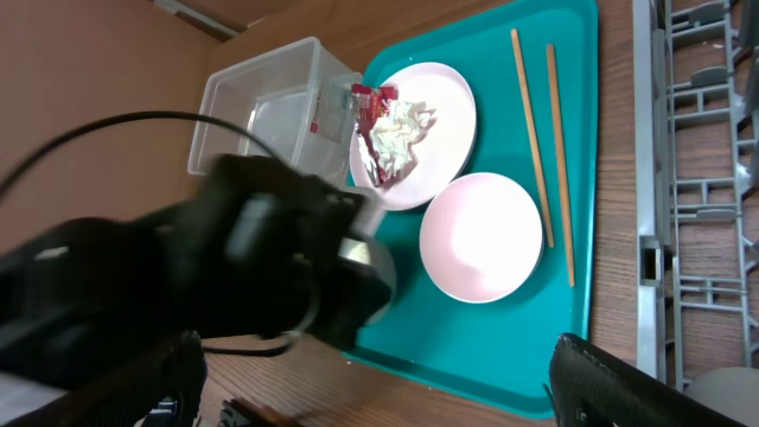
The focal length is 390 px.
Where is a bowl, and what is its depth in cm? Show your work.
Position in the image: (480, 239)
Endpoints: (481, 173), (481, 303)
Span in pixels = 303 − 173 = 130 px
True span ≈ 11.9 cm
Depth = focal length × true span / span in pixels = 390 × 11.9 / 130 = 35.7 cm
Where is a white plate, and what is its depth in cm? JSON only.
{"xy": [428, 82], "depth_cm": 46.7}
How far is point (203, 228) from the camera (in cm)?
20.3
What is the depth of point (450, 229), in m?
0.394
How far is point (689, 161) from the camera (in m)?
0.296
